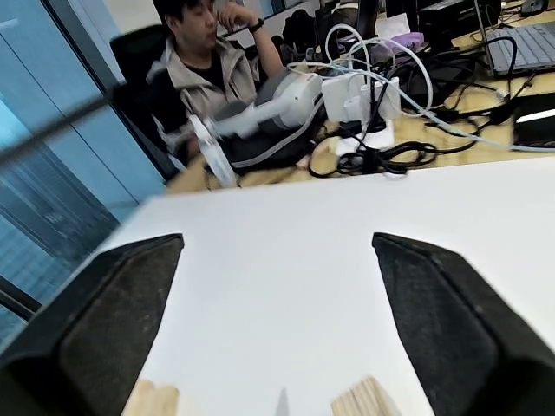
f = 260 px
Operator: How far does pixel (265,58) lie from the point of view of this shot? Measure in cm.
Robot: 112.0 centimeters.
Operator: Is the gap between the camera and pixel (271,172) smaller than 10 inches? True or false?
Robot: False.
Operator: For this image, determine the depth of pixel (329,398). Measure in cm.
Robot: 20.4 centimeters.
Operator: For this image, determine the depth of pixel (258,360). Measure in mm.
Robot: 246 millimeters.
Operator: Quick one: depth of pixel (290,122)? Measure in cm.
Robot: 57.4 centimeters.
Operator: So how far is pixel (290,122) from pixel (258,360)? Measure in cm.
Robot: 48.1 centimeters.
